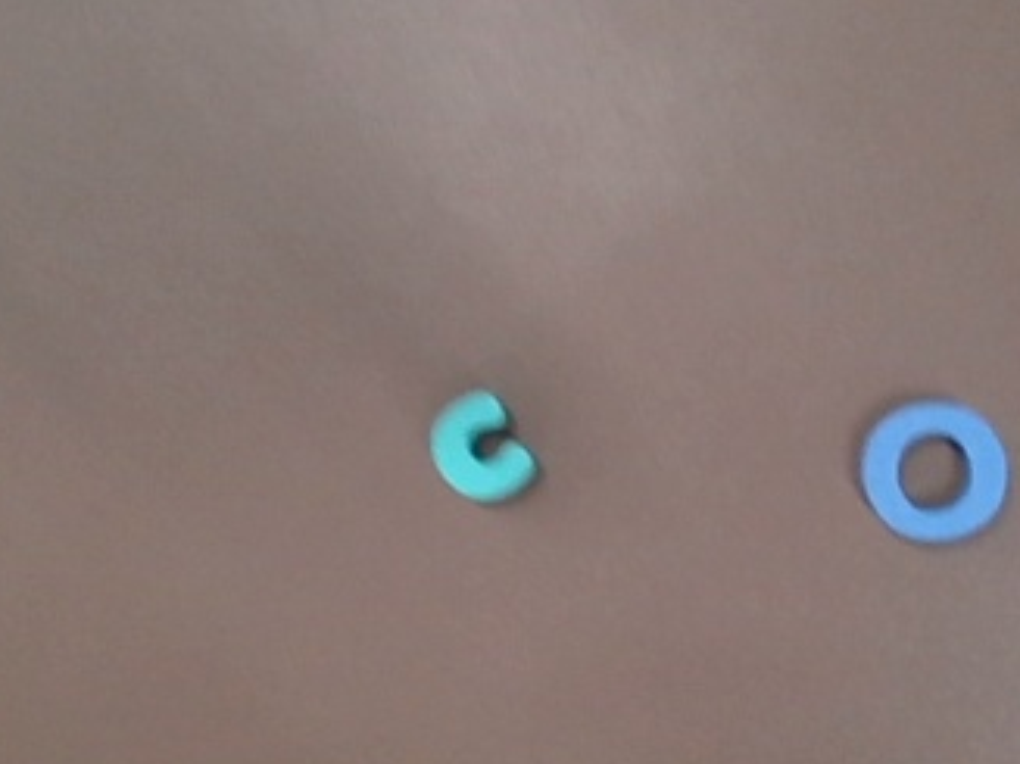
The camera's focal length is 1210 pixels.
- Estimate the distance from the camera to the small teal letter located at (481,447). No need to be exact.
- 12 inches
- is the small teal letter located at (481,447) thinner than 1.4 inches across
- yes
